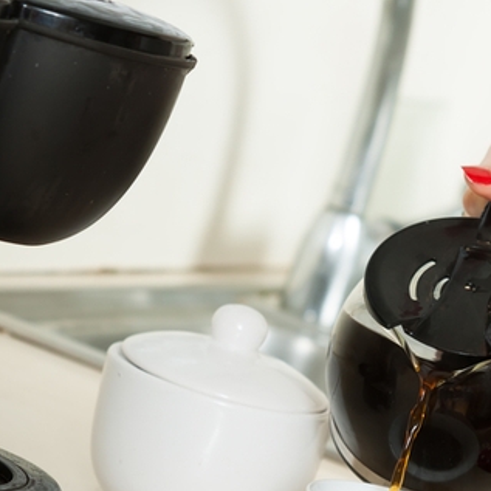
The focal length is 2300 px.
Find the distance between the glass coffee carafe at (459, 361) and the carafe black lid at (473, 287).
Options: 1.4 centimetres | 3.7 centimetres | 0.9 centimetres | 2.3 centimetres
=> 3.7 centimetres
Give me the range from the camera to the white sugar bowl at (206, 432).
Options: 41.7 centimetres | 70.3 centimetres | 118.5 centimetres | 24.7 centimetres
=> 118.5 centimetres
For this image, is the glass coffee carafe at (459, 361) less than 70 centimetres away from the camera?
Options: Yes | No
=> No
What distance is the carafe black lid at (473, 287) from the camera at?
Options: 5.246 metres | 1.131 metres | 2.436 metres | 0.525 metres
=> 1.131 metres
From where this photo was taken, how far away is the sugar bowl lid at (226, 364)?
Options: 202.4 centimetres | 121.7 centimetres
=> 121.7 centimetres
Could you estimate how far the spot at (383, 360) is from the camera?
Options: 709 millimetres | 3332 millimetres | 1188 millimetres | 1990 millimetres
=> 1188 millimetres
